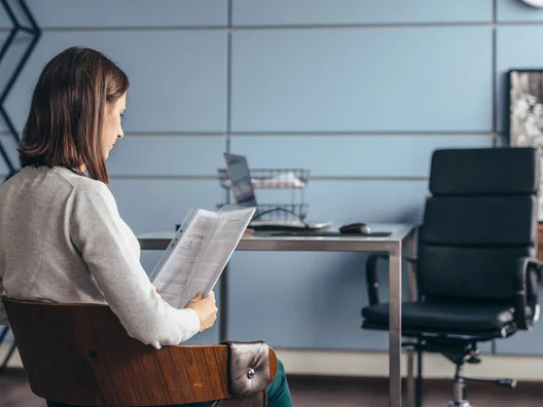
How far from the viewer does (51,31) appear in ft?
13.0

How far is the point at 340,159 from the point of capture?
3.81m

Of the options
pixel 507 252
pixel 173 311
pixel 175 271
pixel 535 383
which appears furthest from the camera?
pixel 535 383

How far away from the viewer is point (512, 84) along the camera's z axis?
364 cm

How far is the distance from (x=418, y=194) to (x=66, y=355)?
2675 millimetres

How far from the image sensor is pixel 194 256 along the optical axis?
162cm

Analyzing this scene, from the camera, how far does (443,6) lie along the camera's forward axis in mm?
3747

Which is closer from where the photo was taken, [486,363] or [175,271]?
[175,271]

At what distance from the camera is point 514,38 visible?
3.69 meters

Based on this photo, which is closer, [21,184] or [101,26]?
[21,184]

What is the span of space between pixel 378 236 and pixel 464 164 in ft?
3.16

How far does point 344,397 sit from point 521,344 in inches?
37.0

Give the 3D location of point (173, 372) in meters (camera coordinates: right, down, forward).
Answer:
(-0.18, 0.31, 1.36)

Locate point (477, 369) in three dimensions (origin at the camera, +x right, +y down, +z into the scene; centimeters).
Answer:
(103, 83, 371)

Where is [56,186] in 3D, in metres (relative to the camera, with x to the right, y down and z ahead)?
(-0.39, -0.03, 1.34)

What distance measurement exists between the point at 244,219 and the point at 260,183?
191 centimetres

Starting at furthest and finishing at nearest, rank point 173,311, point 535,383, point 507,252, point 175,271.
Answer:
point 535,383 → point 507,252 → point 175,271 → point 173,311

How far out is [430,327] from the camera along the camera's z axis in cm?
272

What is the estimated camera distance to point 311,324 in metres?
3.82

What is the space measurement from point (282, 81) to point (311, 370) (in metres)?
1.50

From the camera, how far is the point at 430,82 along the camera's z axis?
12.3 feet

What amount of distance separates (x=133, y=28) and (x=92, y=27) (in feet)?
0.74

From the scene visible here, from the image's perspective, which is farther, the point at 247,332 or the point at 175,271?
the point at 247,332
